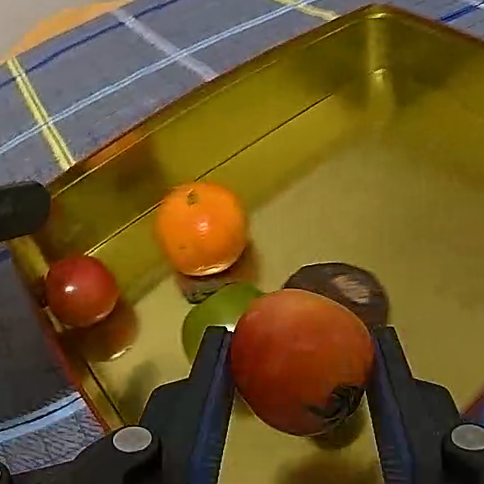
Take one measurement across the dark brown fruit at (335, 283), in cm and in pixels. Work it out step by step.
Actual size ≈ 3.5 cm
Endpoints: (301, 267), (388, 308)
Size in the image = √((388 - 301)² + (308 - 267)²) = 96 px
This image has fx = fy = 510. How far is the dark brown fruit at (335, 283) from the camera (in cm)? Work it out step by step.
Depth = focal length × actual size / size in the image = 510 × 3.5 / 96 = 18.6 cm
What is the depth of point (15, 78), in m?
0.376
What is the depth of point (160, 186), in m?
0.243
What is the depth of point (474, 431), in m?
0.077
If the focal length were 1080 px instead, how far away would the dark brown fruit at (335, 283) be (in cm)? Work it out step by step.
Depth = focal length × actual size / size in the image = 1080 × 3.5 / 96 = 39.4 cm
